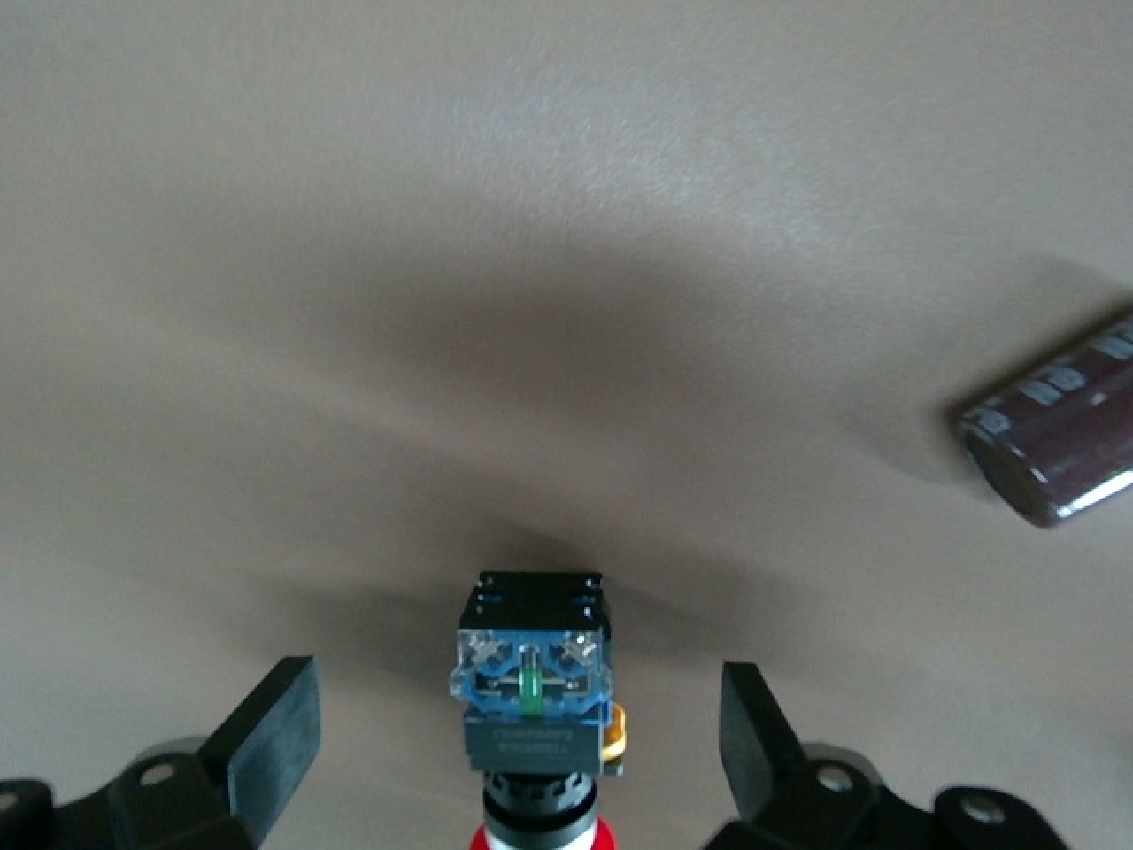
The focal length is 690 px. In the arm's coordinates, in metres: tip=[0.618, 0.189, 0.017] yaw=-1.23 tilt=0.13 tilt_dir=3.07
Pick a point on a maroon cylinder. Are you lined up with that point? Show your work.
Maroon cylinder: at (1048, 441)
Where the gripper would land: (525, 677)
Error right in the picture ≈ 0.108 m
Error up in the picture ≈ 0.060 m
Picture right, in the arm's axes = (cos(yaw), sin(yaw)) = (cos(-1.23), sin(-1.23)) = (0.334, -0.942)
Picture up, in the arm's axes = (-sin(yaw), cos(yaw)) = (0.942, 0.334)
Move = error right × picture right + error up × picture up = 0.108 × (0.334, -0.942) + 0.060 × (0.942, 0.334) = (0.093, -0.082) m
New position = tip + move = (0.618, 0.189) + (0.093, -0.082) = (0.711, 0.107) m
Length of the move = √(0.093² + (-0.082)²) = 0.124 m
Lined up (within 0.02 m)? 0.124 ≥ 0.02, so no
